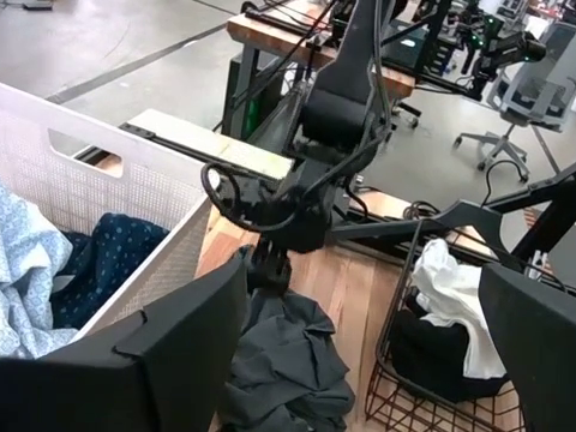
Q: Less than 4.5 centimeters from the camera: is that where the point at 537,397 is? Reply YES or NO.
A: NO.
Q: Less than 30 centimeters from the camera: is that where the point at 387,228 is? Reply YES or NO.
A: NO.
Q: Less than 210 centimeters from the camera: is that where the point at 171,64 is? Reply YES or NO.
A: NO.
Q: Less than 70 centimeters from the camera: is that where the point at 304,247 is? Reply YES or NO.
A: YES.
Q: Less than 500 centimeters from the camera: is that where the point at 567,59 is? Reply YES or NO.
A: YES.
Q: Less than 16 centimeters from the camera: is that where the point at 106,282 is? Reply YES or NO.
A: NO.
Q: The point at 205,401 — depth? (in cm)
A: 8.4
